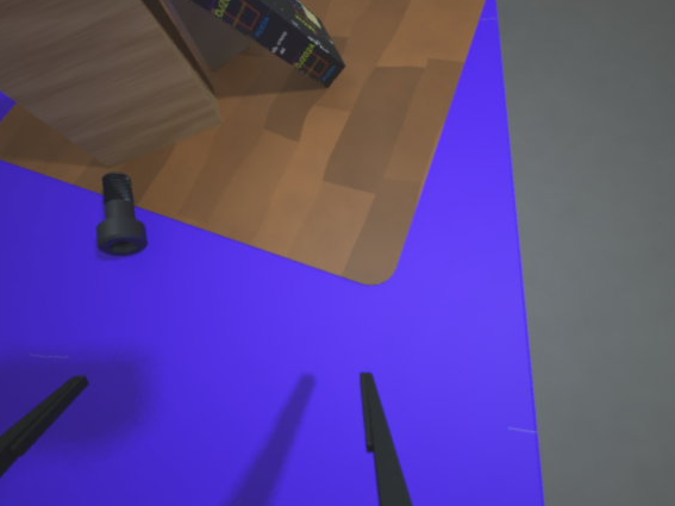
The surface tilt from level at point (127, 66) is 90 degrees.
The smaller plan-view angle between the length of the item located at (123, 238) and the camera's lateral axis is 69 degrees.
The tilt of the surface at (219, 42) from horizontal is 90 degrees.
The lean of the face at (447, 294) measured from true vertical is 90 degrees.
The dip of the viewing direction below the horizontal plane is 69 degrees.
